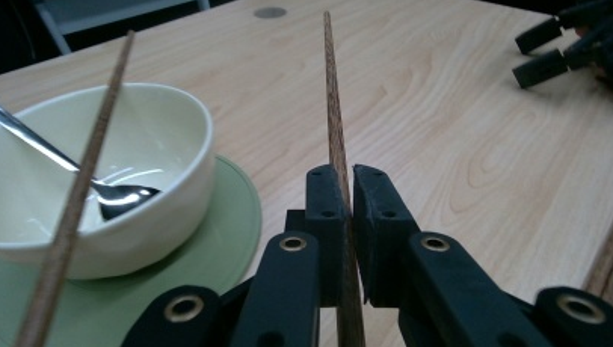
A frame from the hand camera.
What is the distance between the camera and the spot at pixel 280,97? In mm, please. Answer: 321 mm
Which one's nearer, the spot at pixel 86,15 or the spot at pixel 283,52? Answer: the spot at pixel 283,52
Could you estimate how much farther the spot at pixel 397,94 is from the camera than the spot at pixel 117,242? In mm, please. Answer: 186 mm
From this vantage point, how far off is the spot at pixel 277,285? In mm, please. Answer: 60 mm
